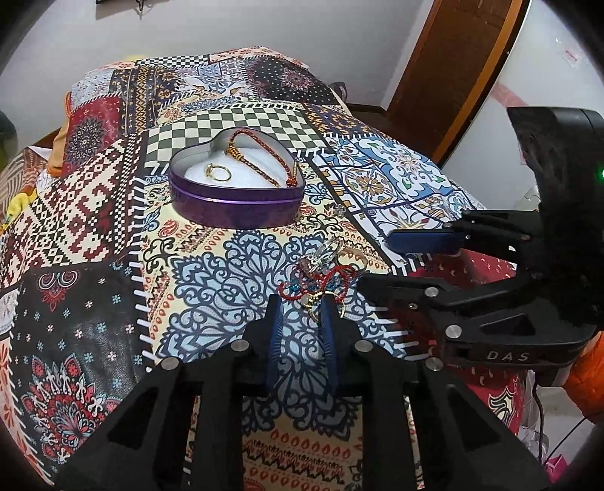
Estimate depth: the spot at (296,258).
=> 6 in
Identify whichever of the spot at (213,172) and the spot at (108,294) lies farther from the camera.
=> the spot at (213,172)
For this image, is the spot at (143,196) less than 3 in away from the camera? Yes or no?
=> no
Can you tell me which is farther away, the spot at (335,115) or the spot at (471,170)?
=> the spot at (471,170)
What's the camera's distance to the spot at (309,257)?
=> 6 in
